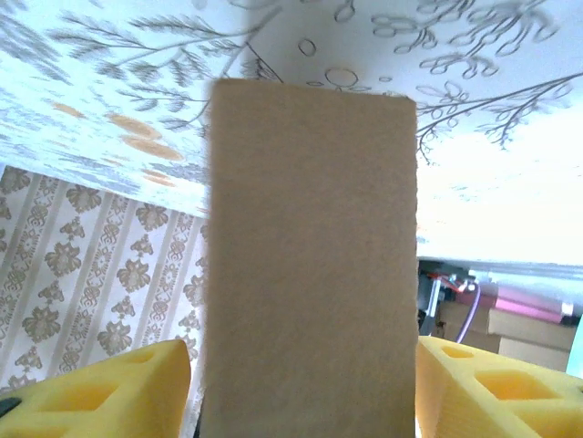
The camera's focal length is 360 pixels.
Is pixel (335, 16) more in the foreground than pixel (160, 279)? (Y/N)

Y.

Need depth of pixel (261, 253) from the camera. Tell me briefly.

Approximately 63 mm.

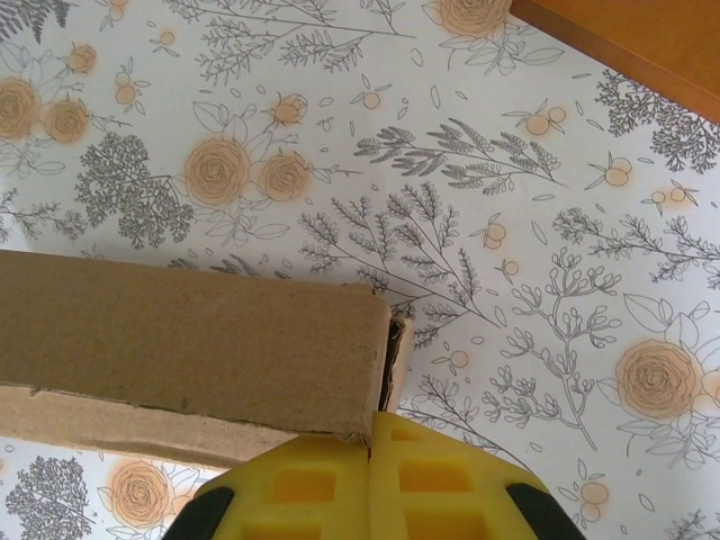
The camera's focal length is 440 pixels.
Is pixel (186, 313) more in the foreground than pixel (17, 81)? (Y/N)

Y.

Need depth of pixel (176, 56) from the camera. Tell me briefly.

Approximately 262 mm.

